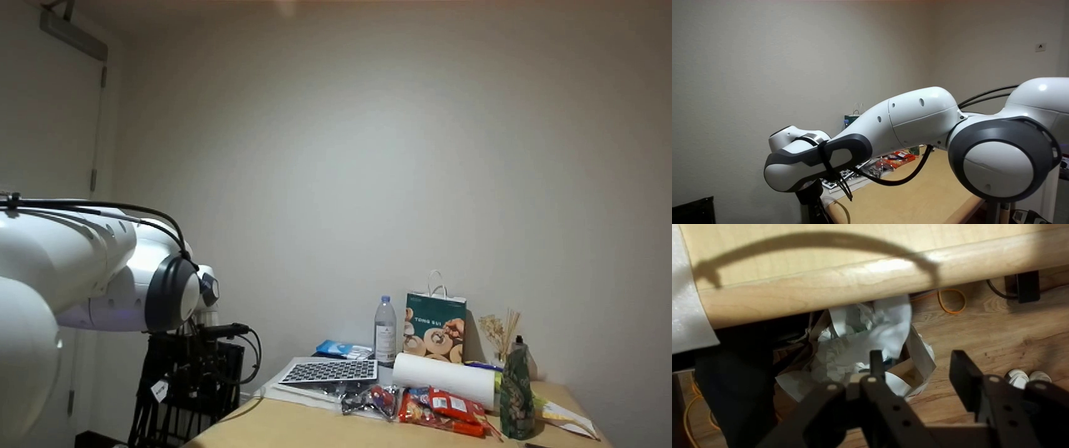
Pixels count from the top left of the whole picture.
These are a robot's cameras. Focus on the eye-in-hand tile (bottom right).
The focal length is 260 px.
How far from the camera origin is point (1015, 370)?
102.7 cm

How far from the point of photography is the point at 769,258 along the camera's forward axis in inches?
7.26

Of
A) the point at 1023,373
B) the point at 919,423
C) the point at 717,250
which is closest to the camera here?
the point at 919,423

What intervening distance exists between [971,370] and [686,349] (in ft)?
0.61

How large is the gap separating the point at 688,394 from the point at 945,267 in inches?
40.58

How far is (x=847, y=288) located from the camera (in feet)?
0.62

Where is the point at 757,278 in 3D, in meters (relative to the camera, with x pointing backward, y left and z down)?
(-0.184, 0.079, -0.040)

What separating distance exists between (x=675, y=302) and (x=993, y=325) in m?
1.05

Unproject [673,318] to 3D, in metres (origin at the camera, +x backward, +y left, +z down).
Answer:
(-0.178, 0.132, -0.012)

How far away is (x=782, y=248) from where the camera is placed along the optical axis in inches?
7.27

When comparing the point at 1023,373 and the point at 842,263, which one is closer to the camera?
the point at 842,263

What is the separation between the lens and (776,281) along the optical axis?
185 mm

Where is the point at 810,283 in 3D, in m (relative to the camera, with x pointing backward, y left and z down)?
(-0.187, 0.043, -0.037)

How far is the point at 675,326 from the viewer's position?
0.18 m

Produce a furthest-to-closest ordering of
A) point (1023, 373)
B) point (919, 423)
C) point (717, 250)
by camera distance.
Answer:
point (1023, 373) > point (717, 250) > point (919, 423)

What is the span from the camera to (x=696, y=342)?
0.594 ft

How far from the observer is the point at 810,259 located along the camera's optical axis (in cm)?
18.6

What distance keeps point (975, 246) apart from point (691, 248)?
19.8 cm

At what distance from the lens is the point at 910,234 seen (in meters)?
0.19

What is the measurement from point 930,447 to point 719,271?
0.18m

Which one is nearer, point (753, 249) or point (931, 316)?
point (753, 249)

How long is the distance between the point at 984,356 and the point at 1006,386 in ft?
3.27

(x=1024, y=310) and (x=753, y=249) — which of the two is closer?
(x=753, y=249)
